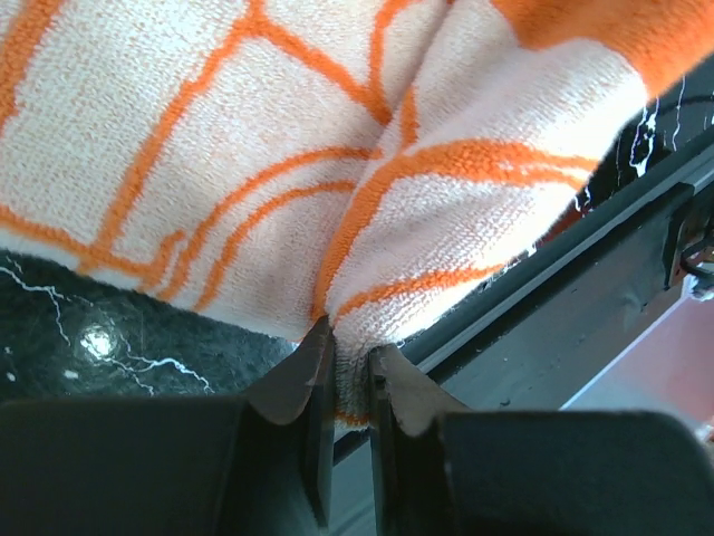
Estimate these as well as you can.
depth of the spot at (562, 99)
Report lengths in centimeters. about 11.2 cm
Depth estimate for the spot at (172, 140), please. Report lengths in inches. about 4.4 in
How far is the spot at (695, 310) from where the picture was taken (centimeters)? about 42.9 cm
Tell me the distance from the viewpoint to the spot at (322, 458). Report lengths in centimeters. about 8.7 cm
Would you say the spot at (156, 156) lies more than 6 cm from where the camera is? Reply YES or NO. YES
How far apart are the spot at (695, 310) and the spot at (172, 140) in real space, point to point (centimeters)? about 50.4 cm
